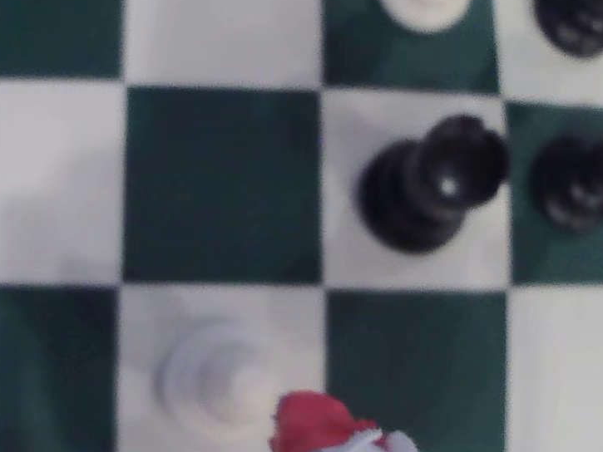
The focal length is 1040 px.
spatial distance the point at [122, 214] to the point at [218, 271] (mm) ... 20
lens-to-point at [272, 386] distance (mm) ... 179
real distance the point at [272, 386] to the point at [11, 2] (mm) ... 85
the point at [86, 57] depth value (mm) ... 182
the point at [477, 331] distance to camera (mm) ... 188
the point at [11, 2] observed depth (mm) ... 182
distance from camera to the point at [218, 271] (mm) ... 181
